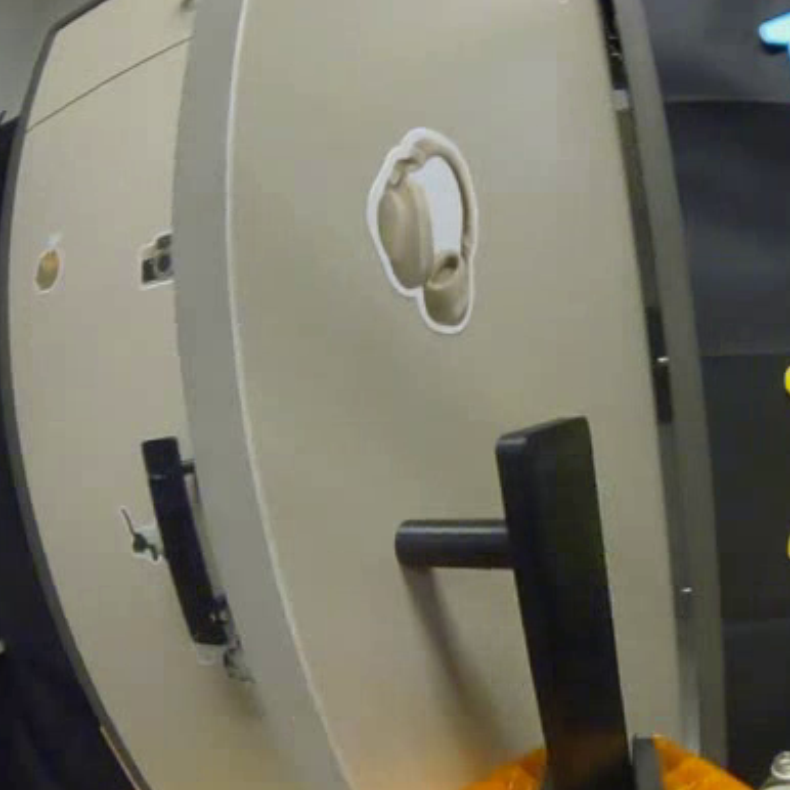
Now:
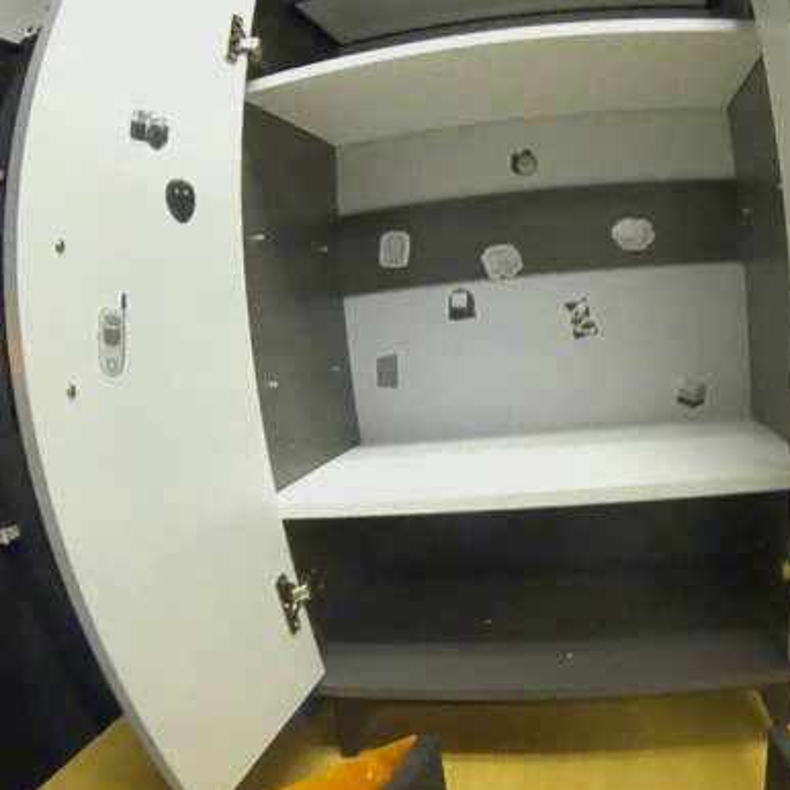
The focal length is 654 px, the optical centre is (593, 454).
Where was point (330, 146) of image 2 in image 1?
hidden
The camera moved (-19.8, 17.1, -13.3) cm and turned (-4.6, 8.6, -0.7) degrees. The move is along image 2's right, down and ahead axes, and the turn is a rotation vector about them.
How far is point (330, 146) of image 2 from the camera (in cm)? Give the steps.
In image 1: hidden, so can't triangulate
Depth ≈ 65.7 cm
